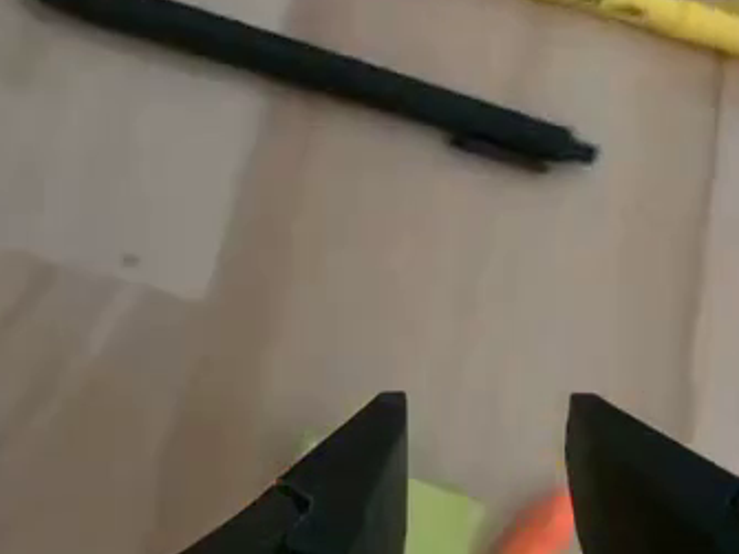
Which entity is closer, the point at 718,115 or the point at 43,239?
the point at 43,239

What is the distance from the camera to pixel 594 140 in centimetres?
20.4

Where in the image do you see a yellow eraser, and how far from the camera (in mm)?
(437, 533), 165 mm

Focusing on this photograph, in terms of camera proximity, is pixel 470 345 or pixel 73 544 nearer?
pixel 73 544

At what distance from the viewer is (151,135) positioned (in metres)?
0.16

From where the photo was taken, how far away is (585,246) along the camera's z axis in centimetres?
19.8

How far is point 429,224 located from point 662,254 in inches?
2.99

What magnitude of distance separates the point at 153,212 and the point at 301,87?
0.154 ft

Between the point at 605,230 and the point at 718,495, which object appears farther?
the point at 605,230

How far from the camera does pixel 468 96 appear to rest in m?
0.19

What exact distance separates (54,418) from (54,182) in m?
0.05

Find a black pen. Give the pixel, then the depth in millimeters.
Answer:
(303, 67), 172 millimeters

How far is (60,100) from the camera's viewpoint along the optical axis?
15.8 cm

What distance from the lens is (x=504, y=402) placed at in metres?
0.18

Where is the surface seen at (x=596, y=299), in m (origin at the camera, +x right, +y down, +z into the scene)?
(0.064, 0.006, 0.196)

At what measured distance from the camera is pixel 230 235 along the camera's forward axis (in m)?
0.17

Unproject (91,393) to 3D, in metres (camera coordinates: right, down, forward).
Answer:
(-0.057, 0.024, 0.151)

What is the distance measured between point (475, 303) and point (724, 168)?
0.10 meters

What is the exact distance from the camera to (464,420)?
6.98 inches
